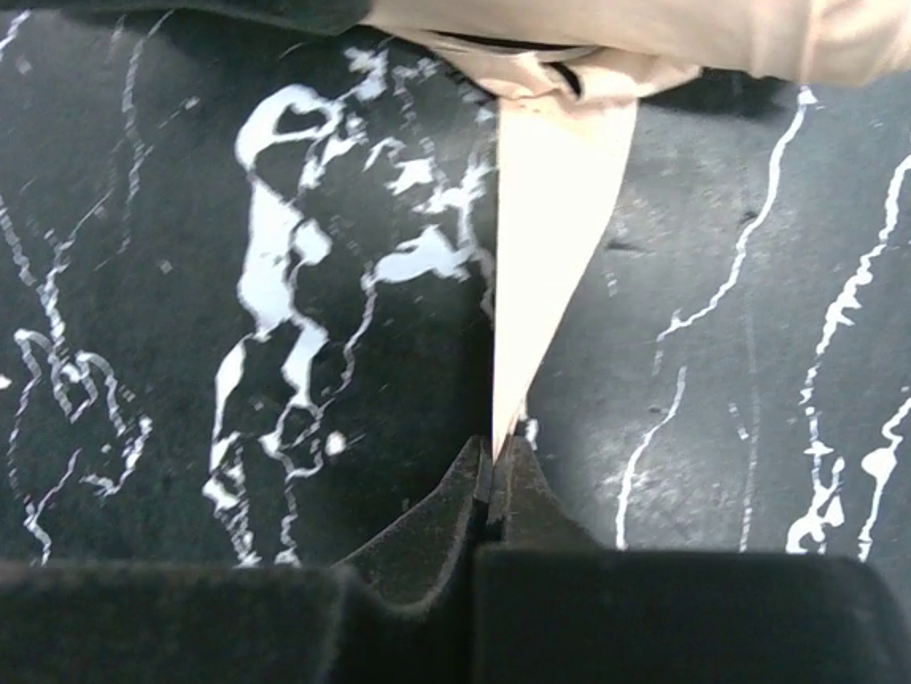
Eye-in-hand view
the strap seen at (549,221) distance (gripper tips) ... 5 cm
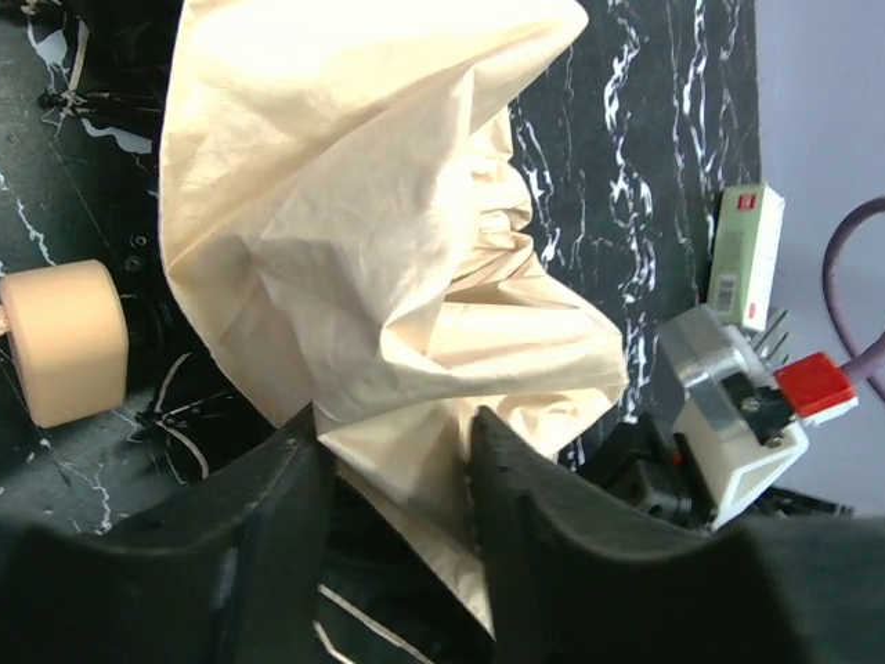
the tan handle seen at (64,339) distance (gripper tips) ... 8 cm
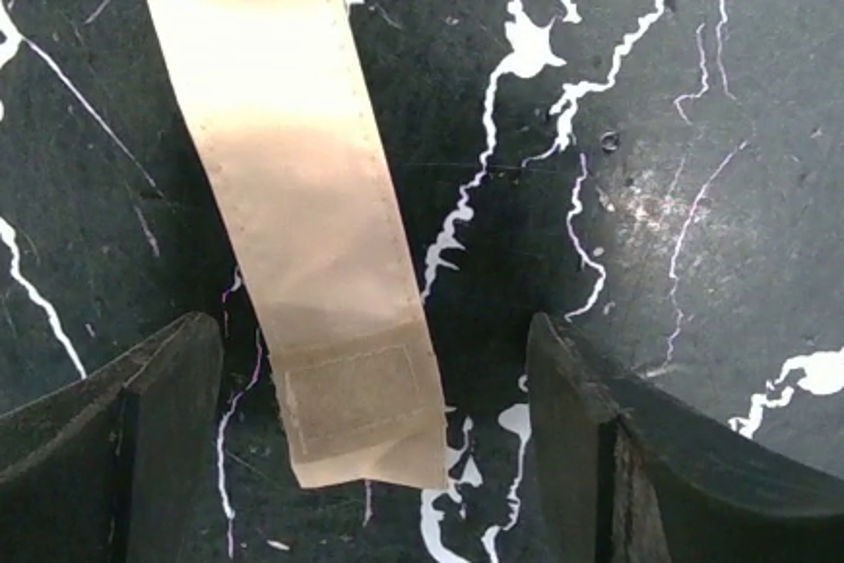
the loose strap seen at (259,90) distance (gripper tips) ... 5 cm
